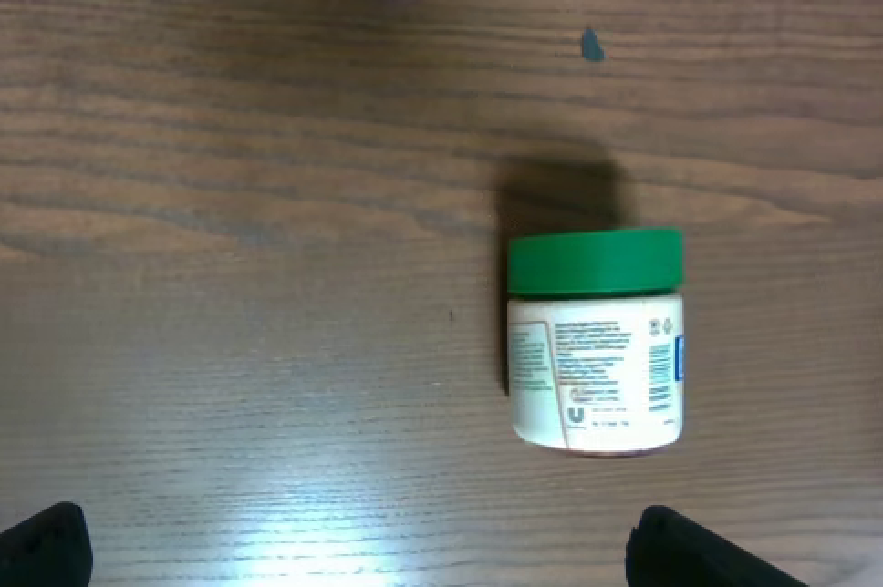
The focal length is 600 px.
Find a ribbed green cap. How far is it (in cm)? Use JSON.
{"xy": [615, 261], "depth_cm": 20.8}
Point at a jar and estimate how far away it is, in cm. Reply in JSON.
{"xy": [595, 301], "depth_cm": 21.1}
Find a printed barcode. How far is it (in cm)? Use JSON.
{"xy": [661, 352], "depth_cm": 21.3}
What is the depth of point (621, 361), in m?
0.21
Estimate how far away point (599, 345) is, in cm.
21.1
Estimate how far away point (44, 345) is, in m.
0.25
